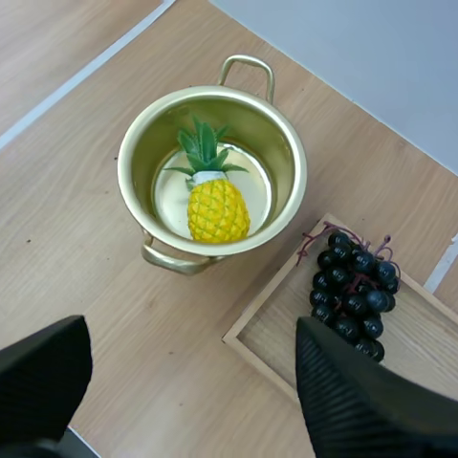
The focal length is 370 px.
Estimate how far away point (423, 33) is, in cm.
39.1
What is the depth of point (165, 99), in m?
0.34
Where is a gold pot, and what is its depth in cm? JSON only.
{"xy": [263, 141], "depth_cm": 37.3}
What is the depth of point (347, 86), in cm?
43.4
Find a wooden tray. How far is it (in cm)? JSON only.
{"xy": [433, 348], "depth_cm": 34.9}
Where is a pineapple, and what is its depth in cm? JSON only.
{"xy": [218, 217], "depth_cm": 32.5}
